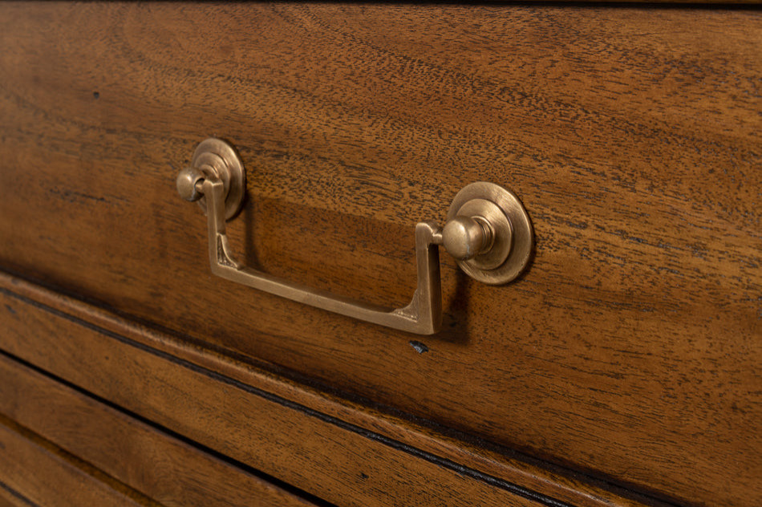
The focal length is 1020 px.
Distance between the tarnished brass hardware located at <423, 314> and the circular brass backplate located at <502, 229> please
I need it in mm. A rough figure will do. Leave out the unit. 35
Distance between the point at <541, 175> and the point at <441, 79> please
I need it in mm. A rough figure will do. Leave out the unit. 41
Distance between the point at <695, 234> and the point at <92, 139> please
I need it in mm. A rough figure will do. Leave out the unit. 239
